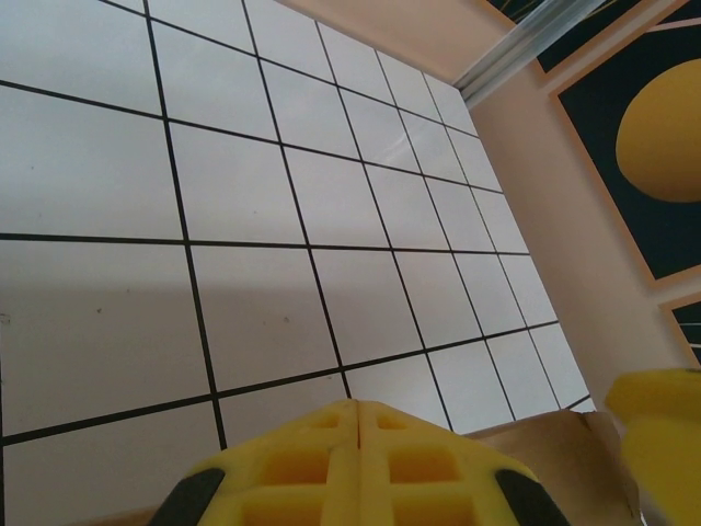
**What's the camera depth reading for the spot at pixel (386, 395) (centimeters)?**
~33.7 centimetres

**Looking at this photo, would you say the spot at pixel (326, 76) is nearer to the camera than the spot at pixel (211, 137)? Write 1 for yes and 0 for no.**
0

**What depth does the camera see the spot at pixel (539, 253) at (centimeters)?**
~65.9 centimetres

**Tell me the distance from the viewpoint to the spot at pixel (218, 364). Use centimeters.**
~26.3 centimetres

**Say which is nearer to the lens: the spot at pixel (228, 347) or the spot at pixel (688, 336).**
the spot at pixel (228, 347)

**Not the pixel distance, the real one: how far is the spot at pixel (326, 76) from the spot at pixel (386, 395) (centimeters)?**
~34.1 centimetres

**What distance is there between the spot at pixel (228, 347) and the spot at pixel (539, 253) (centimeters)?**
~53.8 centimetres

**Let me check the distance from the spot at pixel (211, 137) to the spot at pixel (688, 336). Use centimeters.**
~60.0 centimetres

